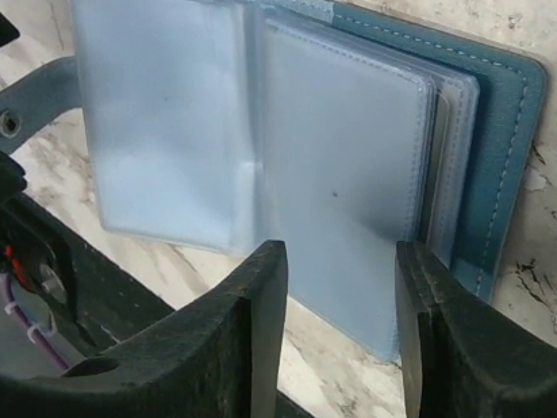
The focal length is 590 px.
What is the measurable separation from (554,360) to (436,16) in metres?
0.09

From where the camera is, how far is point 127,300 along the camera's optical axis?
35.6cm

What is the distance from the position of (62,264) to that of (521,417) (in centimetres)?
38.1

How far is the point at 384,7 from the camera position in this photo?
140 millimetres

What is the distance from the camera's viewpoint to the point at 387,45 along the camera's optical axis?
0.14 meters

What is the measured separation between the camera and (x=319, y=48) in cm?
14.8

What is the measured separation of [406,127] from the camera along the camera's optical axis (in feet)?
0.45

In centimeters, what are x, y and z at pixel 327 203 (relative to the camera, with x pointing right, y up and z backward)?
(1.5, 0.2, -17.0)

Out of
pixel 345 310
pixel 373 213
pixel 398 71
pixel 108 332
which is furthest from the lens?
pixel 108 332

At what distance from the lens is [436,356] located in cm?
8.8

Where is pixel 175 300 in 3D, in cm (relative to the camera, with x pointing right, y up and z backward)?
(-5.0, -4.6, -31.0)

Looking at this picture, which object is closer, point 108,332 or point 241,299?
point 241,299

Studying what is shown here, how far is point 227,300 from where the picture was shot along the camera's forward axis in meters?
0.10

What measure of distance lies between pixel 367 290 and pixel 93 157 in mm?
111

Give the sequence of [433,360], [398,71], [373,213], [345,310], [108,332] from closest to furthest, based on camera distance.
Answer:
[433,360], [398,71], [373,213], [345,310], [108,332]

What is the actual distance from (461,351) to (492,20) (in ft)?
0.26

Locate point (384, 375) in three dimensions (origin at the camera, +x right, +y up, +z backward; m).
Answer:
(0.038, -0.059, -0.207)

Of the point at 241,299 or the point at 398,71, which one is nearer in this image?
the point at 241,299

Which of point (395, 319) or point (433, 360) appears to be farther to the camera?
point (395, 319)

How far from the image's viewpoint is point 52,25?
273mm

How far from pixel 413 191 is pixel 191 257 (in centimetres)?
15.2

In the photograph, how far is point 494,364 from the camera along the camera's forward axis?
7.0 centimetres

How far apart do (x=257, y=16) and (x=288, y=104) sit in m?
0.03
